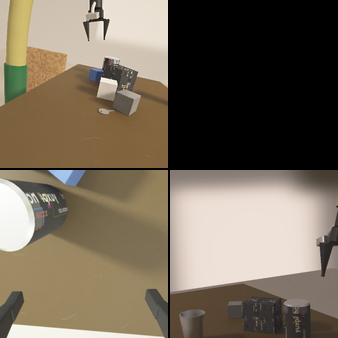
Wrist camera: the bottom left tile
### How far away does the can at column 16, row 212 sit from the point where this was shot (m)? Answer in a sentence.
I'd estimate 0.162 m.

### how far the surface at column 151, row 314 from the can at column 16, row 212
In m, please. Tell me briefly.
Best guess: 0.265 m.

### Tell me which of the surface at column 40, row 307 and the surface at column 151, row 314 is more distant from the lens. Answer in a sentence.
That's the surface at column 40, row 307.

